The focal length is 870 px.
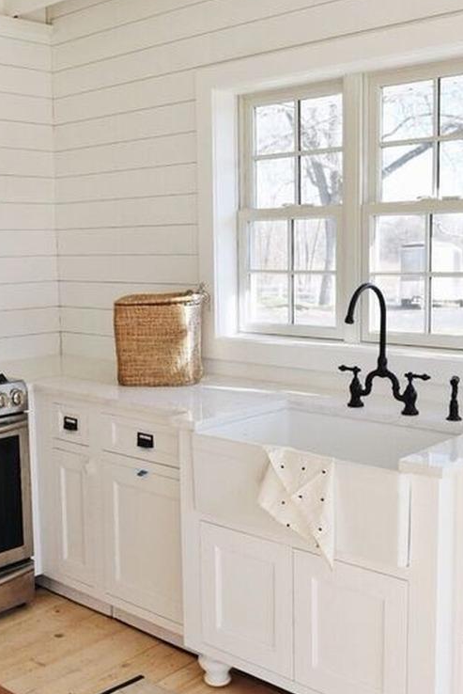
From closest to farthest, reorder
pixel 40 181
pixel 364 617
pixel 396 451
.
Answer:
pixel 364 617 → pixel 396 451 → pixel 40 181

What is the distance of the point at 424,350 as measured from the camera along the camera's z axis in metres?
3.17

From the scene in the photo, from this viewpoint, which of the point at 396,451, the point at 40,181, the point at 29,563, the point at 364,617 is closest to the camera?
the point at 364,617

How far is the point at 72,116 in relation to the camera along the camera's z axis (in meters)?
4.11

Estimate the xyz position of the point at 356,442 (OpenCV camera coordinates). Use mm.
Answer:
(424, 324, 2982)

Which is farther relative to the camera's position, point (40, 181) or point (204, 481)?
point (40, 181)

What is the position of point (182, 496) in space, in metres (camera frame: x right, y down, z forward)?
(-0.16, 0.50, 2.90)

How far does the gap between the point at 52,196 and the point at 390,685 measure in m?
2.81

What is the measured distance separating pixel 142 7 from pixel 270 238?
46.2 inches

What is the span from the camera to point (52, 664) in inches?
120

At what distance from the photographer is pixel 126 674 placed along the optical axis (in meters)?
2.97

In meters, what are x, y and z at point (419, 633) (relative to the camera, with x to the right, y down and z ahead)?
(0.49, 0.75, 2.32)

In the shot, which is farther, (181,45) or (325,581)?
(181,45)

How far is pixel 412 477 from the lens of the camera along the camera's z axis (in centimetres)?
228

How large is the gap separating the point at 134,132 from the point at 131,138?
37 millimetres

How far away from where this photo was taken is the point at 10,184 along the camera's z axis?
4.07 metres

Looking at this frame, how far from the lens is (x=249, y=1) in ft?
11.0

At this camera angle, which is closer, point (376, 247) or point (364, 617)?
point (364, 617)

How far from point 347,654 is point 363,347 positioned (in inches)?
45.6

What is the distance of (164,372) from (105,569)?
78cm

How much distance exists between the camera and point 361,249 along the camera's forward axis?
3291 millimetres

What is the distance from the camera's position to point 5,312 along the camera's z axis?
4.08m

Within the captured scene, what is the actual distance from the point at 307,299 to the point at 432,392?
700 millimetres
